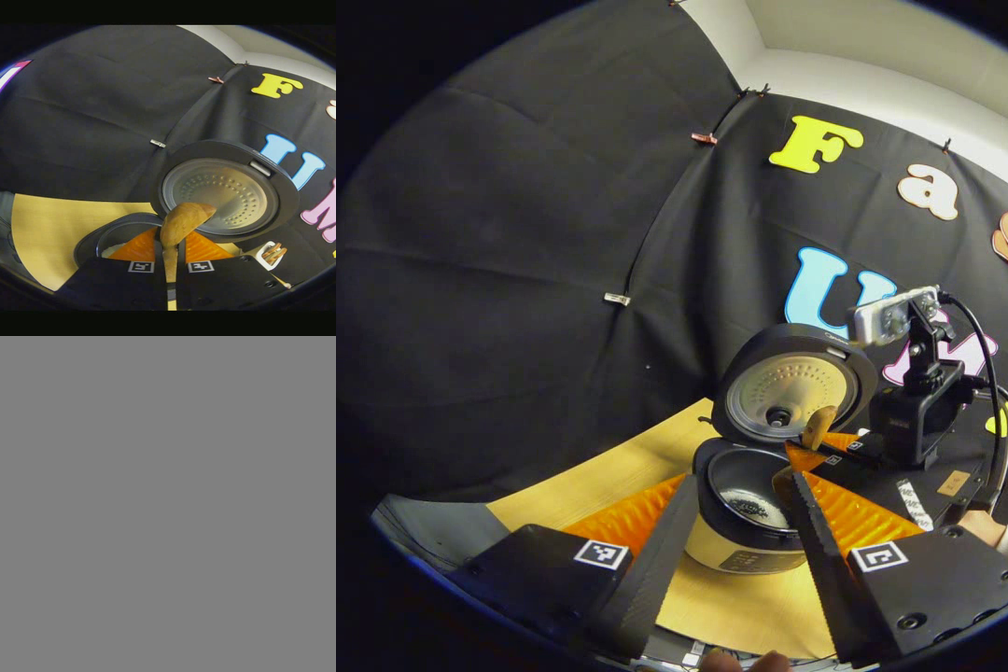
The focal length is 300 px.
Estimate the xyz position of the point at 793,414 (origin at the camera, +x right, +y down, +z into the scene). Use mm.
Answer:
(188, 144, 438)

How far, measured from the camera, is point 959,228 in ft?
1.941

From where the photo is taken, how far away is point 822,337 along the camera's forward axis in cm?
34.5

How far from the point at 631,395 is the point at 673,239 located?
0.646m

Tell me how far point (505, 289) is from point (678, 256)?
59.7 centimetres

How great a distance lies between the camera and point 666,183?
0.933 m

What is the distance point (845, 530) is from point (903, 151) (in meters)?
1.277

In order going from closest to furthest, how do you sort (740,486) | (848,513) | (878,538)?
1. (878,538)
2. (848,513)
3. (740,486)

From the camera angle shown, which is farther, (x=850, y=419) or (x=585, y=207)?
(x=585, y=207)

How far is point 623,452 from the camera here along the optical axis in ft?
1.871

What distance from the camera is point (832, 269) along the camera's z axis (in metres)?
0.816

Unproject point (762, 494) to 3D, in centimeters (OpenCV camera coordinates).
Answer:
(13.9, 31.7, 44.6)

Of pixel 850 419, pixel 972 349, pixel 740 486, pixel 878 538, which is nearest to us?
pixel 878 538

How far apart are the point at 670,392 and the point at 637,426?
0.213 meters

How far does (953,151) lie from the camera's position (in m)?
0.537

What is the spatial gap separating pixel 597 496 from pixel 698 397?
25.19 inches

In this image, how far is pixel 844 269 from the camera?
0.800 meters

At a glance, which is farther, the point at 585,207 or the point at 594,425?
the point at 594,425

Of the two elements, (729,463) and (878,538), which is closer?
(878,538)

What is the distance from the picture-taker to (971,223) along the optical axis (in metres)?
0.564

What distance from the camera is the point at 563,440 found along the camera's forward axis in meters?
1.008

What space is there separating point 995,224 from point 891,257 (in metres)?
0.503

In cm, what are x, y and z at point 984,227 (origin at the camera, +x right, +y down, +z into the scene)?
(101.3, -45.5, 53.6)
